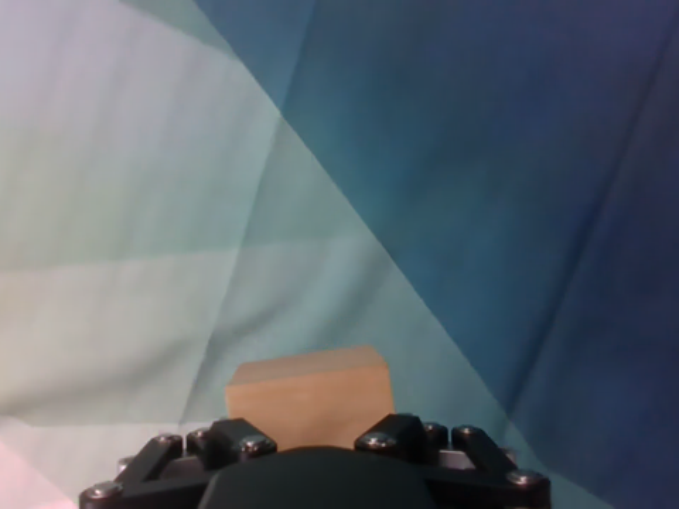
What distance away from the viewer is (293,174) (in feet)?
1.332

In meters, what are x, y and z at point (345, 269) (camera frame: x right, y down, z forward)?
(0.004, 0.009, 0.400)

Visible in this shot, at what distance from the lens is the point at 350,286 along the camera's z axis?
399 millimetres

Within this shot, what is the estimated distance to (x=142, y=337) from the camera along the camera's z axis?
0.441m

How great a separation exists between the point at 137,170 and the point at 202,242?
0.063 m

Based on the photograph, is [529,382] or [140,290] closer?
[529,382]

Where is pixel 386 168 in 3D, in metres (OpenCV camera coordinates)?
(0.029, -0.052, 0.387)

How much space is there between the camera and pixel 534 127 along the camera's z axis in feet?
1.169

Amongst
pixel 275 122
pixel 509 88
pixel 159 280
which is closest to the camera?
pixel 509 88

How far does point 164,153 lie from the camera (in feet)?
1.352

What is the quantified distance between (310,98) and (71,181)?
168 mm

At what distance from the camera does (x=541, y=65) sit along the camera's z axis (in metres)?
0.350

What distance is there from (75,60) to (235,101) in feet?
0.342

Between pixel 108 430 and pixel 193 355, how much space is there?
87 mm

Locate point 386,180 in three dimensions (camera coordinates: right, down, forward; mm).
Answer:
(29, -45, 387)

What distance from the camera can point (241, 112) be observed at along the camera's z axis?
0.404 m

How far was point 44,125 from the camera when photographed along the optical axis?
1.349ft

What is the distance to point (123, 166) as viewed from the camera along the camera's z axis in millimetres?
415

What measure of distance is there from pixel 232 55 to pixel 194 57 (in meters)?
0.024

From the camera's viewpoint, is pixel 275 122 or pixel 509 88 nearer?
pixel 509 88

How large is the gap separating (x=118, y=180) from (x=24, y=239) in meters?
0.078

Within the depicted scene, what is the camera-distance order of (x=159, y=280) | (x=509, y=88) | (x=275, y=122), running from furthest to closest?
(x=159, y=280) > (x=275, y=122) > (x=509, y=88)

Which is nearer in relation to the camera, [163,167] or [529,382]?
[529,382]
